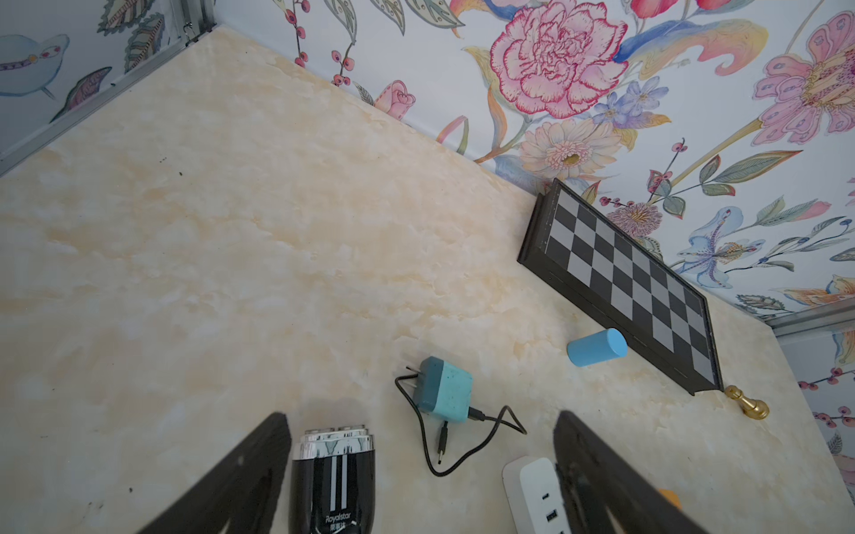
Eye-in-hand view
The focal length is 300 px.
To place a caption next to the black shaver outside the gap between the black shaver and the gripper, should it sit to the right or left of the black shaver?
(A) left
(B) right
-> A
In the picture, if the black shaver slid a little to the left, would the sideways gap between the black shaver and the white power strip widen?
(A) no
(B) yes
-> B
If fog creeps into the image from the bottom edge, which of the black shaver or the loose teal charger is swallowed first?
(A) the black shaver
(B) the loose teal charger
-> A
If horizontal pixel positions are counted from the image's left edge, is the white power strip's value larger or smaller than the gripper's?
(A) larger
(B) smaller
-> A
